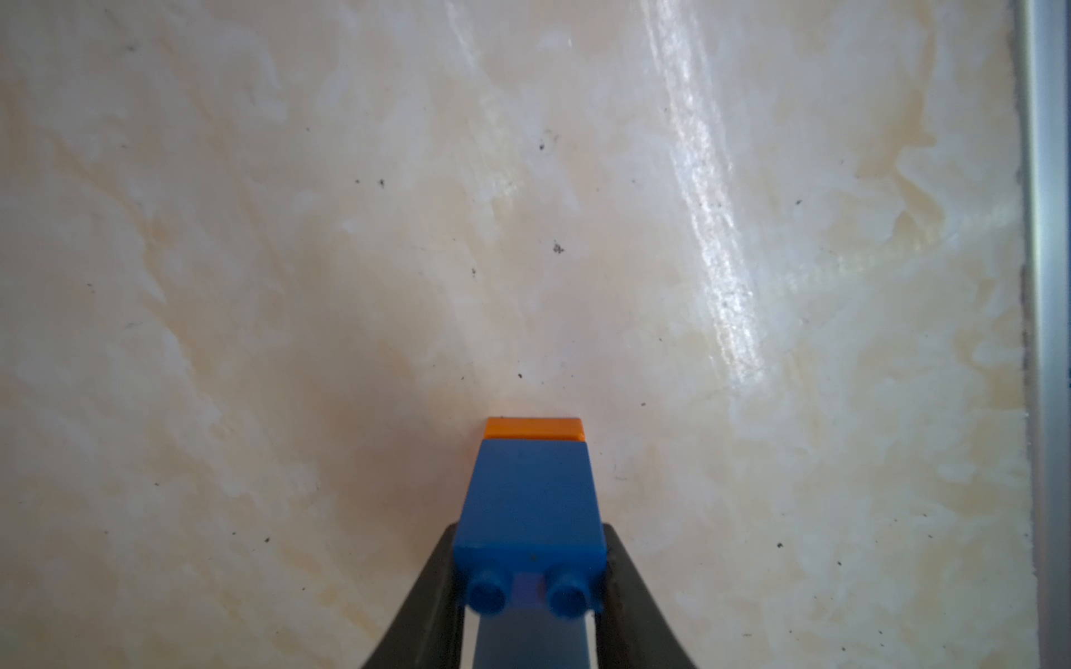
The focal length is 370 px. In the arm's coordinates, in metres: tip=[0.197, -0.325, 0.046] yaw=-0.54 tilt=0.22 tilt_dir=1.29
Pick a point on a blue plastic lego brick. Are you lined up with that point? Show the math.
Blue plastic lego brick: at (530, 542)
Spot straight below the gripper: (534, 456)
Error right in the image ≈ 0.001 m
Error up in the image ≈ 0.016 m (as if seen from straight overhead; perspective puts the point's pixel below the landing spot)
Image right, in the arm's axes = (cos(yaw), sin(yaw)) = (cos(-0.54), sin(-0.54)) = (0.858, -0.514)
Image up, in the arm's axes = (-sin(yaw), cos(yaw)) = (0.514, 0.858)
Move = error right × image right + error up × image up = 0.001 × (0.858, -0.514) + 0.016 × (0.514, 0.858) = (0.009, 0.013) m
Target = tip + move = (0.197, -0.325) + (0.009, 0.013) = (0.206, -0.312) m
Length of the move = √(0.009² + 0.013²) = 0.016 m
Lined up (within 0.02 m)? 0.016 < 0.02, so yes
